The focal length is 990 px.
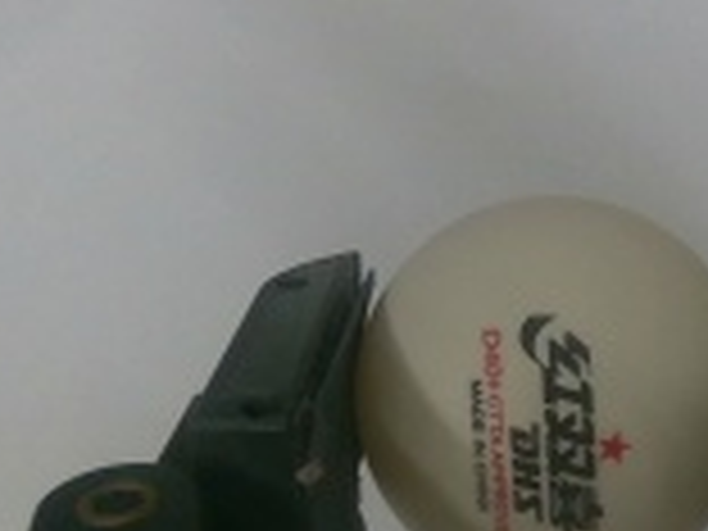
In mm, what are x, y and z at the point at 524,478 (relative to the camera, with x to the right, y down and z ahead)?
(15, 18, 82)

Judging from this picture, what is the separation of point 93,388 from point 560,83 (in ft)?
0.481

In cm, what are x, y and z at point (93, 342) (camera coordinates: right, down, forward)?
(-6.5, 2.0, 25.6)

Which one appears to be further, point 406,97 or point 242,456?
point 406,97

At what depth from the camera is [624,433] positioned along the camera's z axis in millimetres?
82

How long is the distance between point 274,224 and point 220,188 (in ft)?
0.059

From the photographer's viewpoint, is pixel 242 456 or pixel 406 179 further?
pixel 406 179

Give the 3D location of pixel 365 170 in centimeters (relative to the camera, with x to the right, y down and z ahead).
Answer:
(0.4, -2.5, 26.5)

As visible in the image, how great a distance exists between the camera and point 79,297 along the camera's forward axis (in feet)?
0.853

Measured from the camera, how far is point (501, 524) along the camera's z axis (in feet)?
0.273

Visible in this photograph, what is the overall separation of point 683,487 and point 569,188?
0.601 feet

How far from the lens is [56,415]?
251mm

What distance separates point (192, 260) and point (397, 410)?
17.8 cm

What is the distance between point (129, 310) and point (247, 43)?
0.268 feet

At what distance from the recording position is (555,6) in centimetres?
27.7

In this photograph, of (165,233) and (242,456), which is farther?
(165,233)

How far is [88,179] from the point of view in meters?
0.270

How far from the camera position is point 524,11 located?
0.909ft

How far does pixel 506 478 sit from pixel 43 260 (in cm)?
20.4

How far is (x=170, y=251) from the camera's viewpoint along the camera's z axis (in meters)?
0.262

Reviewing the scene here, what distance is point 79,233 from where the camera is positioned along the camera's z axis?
10.45 inches
